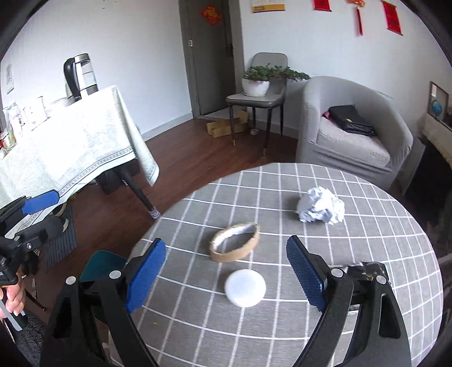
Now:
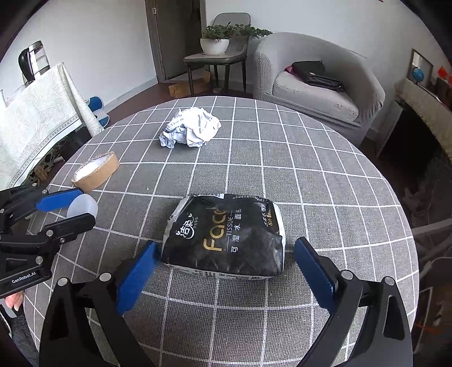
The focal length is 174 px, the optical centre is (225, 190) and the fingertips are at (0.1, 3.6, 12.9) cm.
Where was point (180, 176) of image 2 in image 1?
[322, 249]
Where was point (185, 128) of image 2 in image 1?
[327, 211]
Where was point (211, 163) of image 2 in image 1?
[338, 237]
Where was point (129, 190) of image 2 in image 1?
[283, 262]
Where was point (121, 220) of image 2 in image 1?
[287, 290]
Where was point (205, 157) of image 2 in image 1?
[333, 231]
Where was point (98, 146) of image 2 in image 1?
[212, 206]
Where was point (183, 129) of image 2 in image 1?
[326, 211]
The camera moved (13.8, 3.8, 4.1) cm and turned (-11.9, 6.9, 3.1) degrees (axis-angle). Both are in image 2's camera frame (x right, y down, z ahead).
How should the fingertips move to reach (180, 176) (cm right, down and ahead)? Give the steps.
Match in image 1: (322, 249)
Lens distortion: too large to triangulate
Depth ≈ 15.8 cm
Right of the camera = (x − centre x) × depth ÷ focal length = (180 − 225) × 15.8 ÷ 174 = -4.1 cm
Down from the camera = (y − centre y) × depth ÷ focal length = (176 − 190) × 15.8 ÷ 174 = -1.3 cm
Offset = (right, down, depth) − fingertips = (-4.1, -1.3, 15.8) − (0.1, 3.6, 12.9) = (-4.2, -4.9, 2.9) cm
Between the fingers? no
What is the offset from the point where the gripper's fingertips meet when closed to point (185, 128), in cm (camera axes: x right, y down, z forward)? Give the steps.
Match in image 1: (327, 211)
Lens distortion: too large to triangulate
Depth ≈ 15.6 cm
Right of the camera ≈ -3.9 cm
Down from the camera ≈ -6.0 cm
Offset = (right, down, depth) − fingertips = (-3.9, -6.0, 15.6) − (0.1, 3.6, 12.9) = (-4.0, -9.6, 2.7) cm
Between the fingers? no
